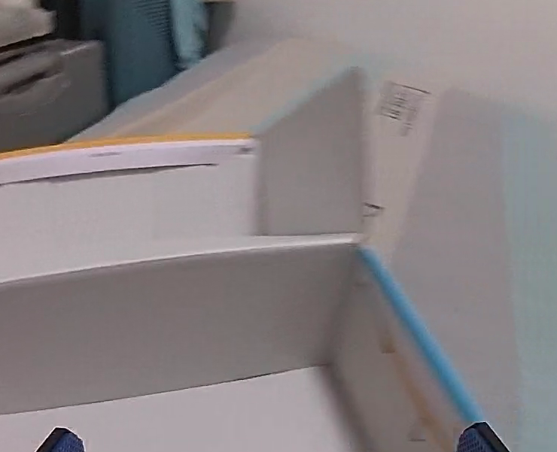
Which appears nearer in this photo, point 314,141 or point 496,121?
point 314,141

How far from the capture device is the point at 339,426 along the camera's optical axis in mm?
309

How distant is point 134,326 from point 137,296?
0.025 m

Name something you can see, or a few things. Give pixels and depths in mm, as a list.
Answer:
- open white box (138,295): 264 mm

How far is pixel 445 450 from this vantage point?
21.0 centimetres

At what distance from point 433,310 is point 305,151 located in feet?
0.652

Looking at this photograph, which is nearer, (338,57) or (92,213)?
(92,213)

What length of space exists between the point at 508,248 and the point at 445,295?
0.576 ft

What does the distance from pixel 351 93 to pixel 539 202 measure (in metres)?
0.564

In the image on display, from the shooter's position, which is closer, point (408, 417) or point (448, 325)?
point (408, 417)

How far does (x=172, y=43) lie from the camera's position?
1071 mm

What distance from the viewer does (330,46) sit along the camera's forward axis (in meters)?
1.208

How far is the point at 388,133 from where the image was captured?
870 millimetres

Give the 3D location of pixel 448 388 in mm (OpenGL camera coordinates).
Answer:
(85, -78, -209)

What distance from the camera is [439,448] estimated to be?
21.4 cm

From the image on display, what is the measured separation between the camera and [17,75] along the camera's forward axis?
683 millimetres

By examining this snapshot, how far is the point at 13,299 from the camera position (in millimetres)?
235

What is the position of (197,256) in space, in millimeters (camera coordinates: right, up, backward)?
(-46, -17, -264)
